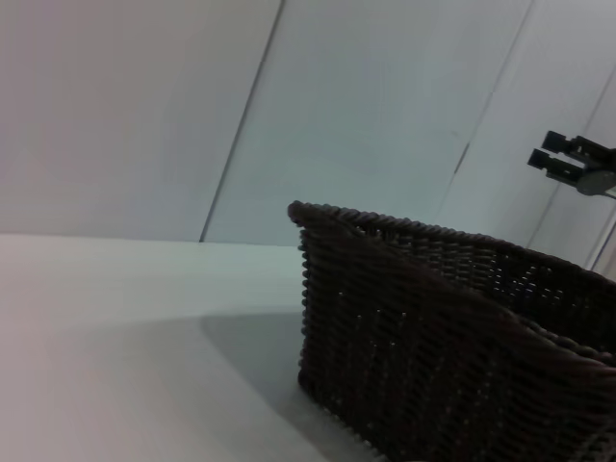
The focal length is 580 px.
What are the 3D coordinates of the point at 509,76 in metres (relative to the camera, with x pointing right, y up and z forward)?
(0.258, 0.195, 0.733)

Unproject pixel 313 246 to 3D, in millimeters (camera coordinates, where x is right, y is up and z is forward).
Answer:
(7, -8, 358)

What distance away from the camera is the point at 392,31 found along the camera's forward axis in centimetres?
59.1

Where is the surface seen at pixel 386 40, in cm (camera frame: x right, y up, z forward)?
(8.5, 19.4, 59.2)

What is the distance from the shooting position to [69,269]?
442 mm

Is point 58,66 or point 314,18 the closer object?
point 58,66

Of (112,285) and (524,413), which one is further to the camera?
(112,285)

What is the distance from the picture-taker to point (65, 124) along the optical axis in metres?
0.45

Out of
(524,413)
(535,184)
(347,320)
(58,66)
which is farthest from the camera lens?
(535,184)

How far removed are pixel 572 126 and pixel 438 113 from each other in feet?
1.00

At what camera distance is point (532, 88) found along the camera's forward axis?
0.77 m

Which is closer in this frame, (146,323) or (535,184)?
(146,323)

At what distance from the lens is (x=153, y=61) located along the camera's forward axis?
1.519 ft

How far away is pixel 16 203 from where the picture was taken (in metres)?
0.45

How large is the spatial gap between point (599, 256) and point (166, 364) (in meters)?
0.99

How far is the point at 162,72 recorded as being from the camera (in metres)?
0.47

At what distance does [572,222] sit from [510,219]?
0.19m

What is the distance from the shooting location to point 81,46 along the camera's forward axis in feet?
1.40

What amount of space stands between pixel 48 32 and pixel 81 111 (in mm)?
61

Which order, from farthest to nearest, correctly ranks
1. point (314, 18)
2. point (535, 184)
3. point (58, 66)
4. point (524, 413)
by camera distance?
1. point (535, 184)
2. point (314, 18)
3. point (58, 66)
4. point (524, 413)

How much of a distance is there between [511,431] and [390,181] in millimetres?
444

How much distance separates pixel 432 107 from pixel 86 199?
15.66 inches

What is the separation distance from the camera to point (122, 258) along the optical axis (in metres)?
0.49
